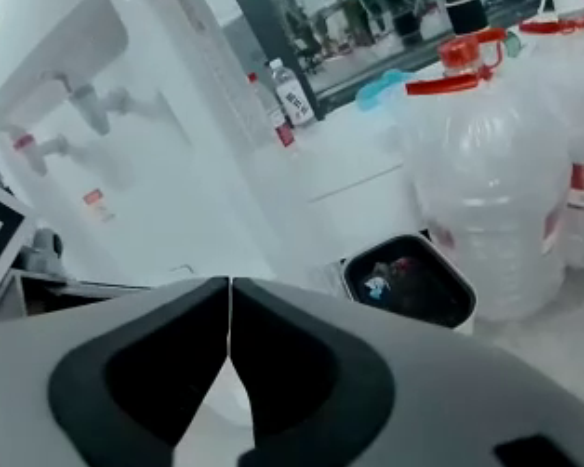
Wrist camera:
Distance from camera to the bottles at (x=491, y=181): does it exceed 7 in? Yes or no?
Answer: yes
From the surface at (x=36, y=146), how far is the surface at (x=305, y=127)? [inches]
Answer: 24.3 in
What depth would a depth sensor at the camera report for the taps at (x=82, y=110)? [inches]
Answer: 7.1 in
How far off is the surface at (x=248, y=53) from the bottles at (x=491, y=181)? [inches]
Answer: 27.0 in
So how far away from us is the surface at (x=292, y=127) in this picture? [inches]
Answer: 27.6 in
